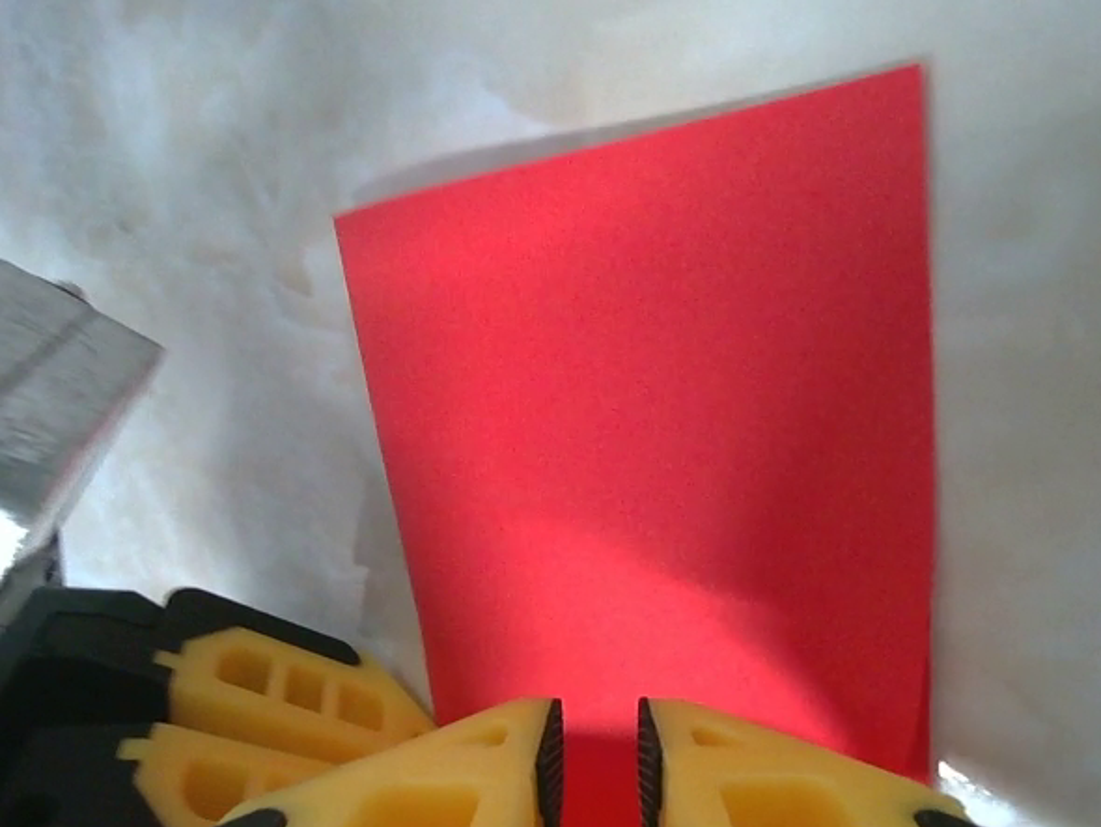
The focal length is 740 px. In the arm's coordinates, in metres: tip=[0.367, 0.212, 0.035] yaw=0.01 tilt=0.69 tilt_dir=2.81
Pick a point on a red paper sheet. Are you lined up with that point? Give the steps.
Red paper sheet: at (648, 355)
Where the gripper would land if lowered straight down: (696, 659)
Offset right in the picture: about -0.009 m
Offset up in the picture: about 0.045 m
Picture right, in the arm's axes = (cos(yaw), sin(yaw)) = (cos(0.01), sin(0.01)) = (1.000, 0.010)
Picture up, in the arm's axes = (-sin(yaw), cos(yaw)) = (-0.010, 1.000)
Move = offset right * picture right + offset up * picture up = -0.009 * (1.000, 0.010) + 0.045 * (-0.010, 1.000) = (-0.009, 0.045) m
Target = tip + move = (0.367, 0.212) + (-0.009, 0.045) = (0.358, 0.257) m
Length of the move = sqrt((-0.009)^2 + 0.045^2) = 0.046 m
Lined up (within 0.02 m)? 0.046 >= 0.02, so no
